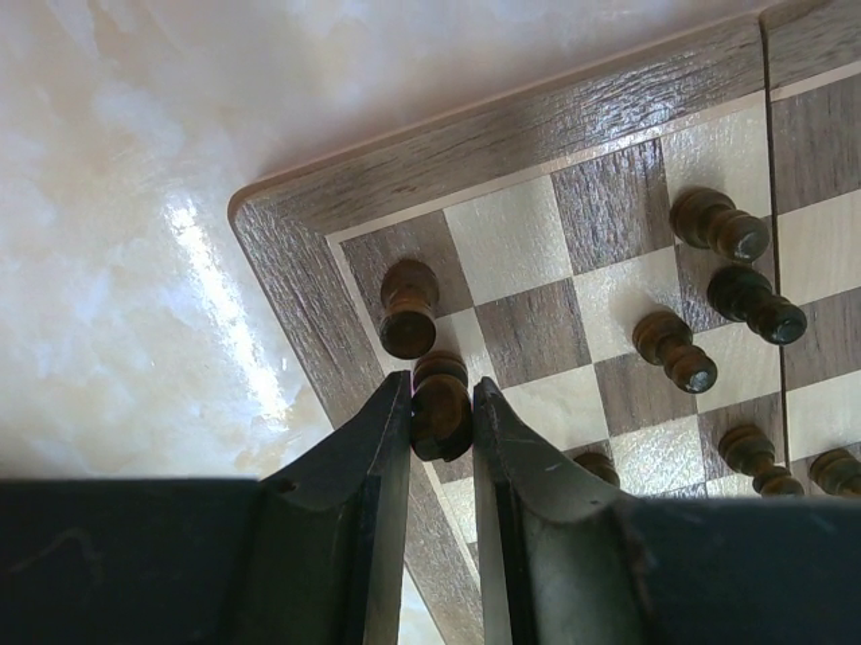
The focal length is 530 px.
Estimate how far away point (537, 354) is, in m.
0.163
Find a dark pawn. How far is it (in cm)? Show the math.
Location: (743, 296)
Endpoints: (712, 278), (803, 330)
Span in the image = sqrt((803 - 712)**2 + (330 - 278)**2) = 105 px
Actual span ~ 2.8 cm
Distance = focal length * actual span / span in the image = 530 * 2.8 / 105 = 14.1 cm
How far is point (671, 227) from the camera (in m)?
0.146
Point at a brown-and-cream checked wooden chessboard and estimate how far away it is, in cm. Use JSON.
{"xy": [533, 195], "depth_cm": 14.2}
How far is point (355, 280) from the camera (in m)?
0.151
